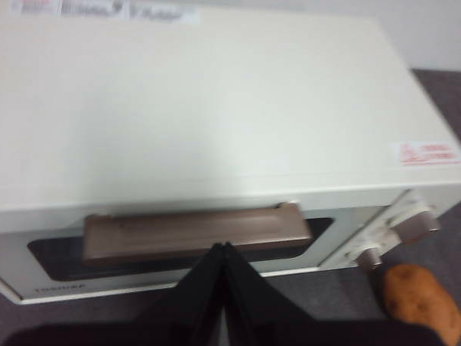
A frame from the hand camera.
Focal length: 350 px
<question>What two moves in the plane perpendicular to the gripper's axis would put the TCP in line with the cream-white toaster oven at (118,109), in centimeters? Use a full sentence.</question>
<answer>Aligning the claw with the cream-white toaster oven at (118,109) in gripper coordinates takes 7.2 centimeters to the left and 3.6 centimeters up.</answer>
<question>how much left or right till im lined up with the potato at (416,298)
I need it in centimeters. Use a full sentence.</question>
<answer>Centering the tool tip on the potato at (416,298) calls for a sideways translation of 19.9 centimeters to the right.</answer>
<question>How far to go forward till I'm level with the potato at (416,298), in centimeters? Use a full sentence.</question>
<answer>The approach depth from the fingertips to the potato at (416,298) is about 19.1 centimeters.</answer>
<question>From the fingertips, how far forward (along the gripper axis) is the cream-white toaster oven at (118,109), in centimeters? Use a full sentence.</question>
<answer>In the pointing direction, the distance still to close between the jaws and the cream-white toaster oven at (118,109) is 13.6 centimeters.</answer>
